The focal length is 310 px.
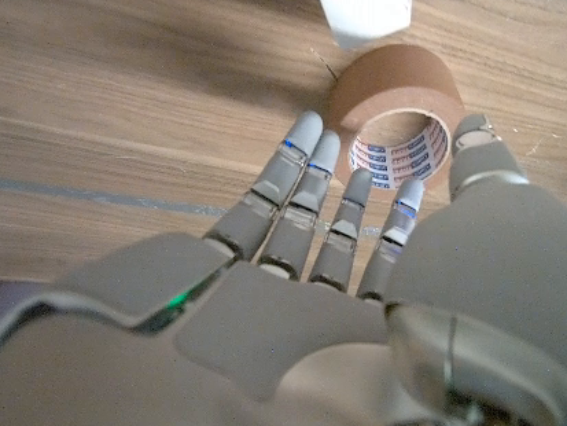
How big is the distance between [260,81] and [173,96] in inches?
2.90

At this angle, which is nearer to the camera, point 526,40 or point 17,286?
point 526,40

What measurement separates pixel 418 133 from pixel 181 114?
21.0cm

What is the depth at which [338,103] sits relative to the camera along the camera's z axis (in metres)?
0.227

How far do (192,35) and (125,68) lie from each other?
0.062 m

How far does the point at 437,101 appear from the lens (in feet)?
0.626

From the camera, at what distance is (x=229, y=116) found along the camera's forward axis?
0.929ft

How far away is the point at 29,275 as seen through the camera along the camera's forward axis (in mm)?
557

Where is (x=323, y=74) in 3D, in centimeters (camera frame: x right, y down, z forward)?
(3.3, -10.0, 24.2)

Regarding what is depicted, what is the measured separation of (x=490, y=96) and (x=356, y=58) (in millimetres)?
121

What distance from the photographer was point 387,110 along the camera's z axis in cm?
20.2

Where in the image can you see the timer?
(361,0)

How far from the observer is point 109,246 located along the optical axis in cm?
47.3

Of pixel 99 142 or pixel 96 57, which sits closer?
pixel 96 57

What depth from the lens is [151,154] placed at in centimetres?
32.9

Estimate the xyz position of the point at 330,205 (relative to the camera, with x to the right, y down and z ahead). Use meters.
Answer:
(0.057, -0.008, 0.362)

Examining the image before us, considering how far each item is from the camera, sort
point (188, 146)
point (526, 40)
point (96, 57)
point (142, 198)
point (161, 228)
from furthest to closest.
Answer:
point (161, 228) > point (142, 198) > point (188, 146) > point (96, 57) > point (526, 40)

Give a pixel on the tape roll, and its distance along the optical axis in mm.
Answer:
(394,106), 199 mm

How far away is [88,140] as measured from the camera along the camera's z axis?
325 mm
